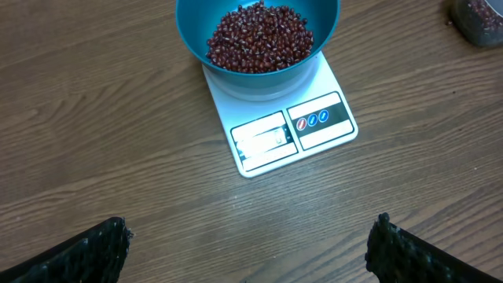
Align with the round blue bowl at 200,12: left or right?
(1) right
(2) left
(2)
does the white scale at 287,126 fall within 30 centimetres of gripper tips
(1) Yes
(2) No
(1)
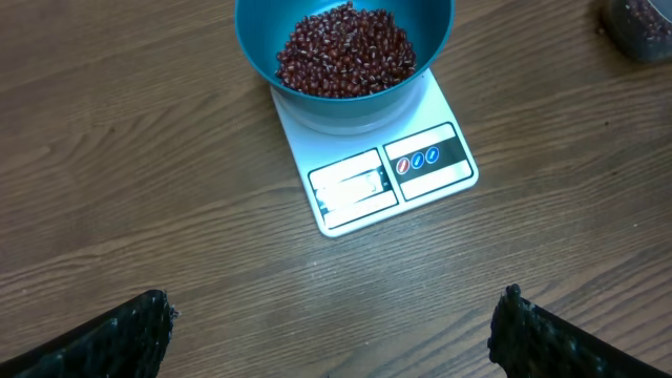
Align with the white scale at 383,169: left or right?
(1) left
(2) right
(2)
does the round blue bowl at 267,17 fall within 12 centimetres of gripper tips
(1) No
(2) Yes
(1)
